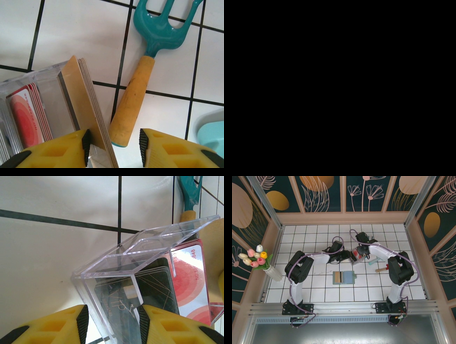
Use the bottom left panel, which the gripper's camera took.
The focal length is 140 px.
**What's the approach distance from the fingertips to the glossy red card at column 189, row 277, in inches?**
1.0in.

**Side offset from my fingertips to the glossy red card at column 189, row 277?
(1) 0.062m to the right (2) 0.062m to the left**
(1) 0.062m to the right

